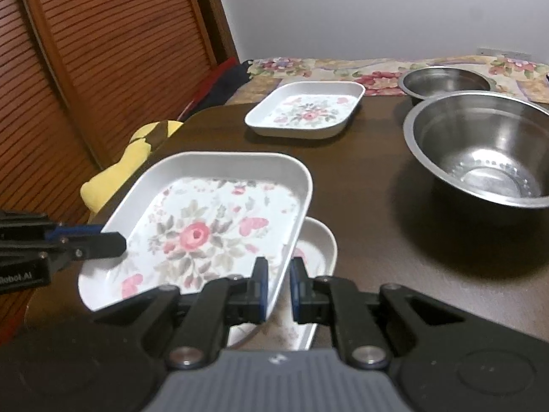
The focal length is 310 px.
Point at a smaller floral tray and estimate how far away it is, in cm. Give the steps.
Pixel: (314, 109)
Opposite edges: (250, 110), (353, 110)
Span in the image = 353 - 250 = 103 px
Physical span: about 14.9 cm
Depth = focal length * physical span / span in the image = 310 * 14.9 / 103 = 44.8 cm
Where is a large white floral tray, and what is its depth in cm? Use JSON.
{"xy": [197, 219], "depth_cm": 19.6}
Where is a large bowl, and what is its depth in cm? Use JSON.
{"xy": [503, 153], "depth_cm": 26.1}
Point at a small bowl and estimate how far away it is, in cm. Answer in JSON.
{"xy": [425, 83], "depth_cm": 38.3}
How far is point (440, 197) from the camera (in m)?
0.256
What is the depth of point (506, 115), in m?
0.252
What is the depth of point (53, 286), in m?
0.279
